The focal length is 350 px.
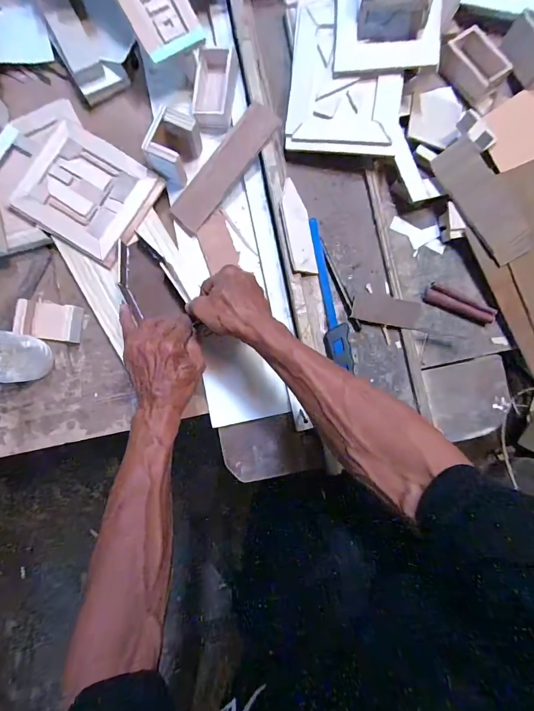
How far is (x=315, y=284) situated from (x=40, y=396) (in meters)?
0.418

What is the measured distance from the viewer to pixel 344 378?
31.9 cm

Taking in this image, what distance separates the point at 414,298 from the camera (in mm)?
507

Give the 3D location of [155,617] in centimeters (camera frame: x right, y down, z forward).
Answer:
(-9.3, 21.9, 28.9)

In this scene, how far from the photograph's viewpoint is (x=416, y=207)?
0.497m

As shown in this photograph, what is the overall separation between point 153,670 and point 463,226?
595 millimetres

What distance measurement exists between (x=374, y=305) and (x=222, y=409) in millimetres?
260

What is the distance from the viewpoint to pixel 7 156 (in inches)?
19.27

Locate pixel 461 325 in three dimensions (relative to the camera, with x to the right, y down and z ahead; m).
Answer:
(0.279, -0.044, 0.499)

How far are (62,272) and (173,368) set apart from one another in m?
0.254

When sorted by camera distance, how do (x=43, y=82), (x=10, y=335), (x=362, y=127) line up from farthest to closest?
(x=43, y=82), (x=362, y=127), (x=10, y=335)

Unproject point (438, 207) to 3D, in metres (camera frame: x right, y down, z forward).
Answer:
(0.243, -0.210, 0.492)

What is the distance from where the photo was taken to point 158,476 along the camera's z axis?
0.352 metres

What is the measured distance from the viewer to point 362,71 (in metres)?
0.460

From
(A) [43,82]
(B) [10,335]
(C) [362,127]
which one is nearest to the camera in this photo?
(B) [10,335]

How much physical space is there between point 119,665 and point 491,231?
0.615 metres

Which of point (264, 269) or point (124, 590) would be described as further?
point (264, 269)

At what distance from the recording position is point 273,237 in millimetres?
495

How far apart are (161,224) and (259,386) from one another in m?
0.272

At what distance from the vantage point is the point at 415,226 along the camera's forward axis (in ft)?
1.664

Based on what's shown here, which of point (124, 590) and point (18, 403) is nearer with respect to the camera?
point (124, 590)

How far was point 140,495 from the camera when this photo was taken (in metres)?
0.334
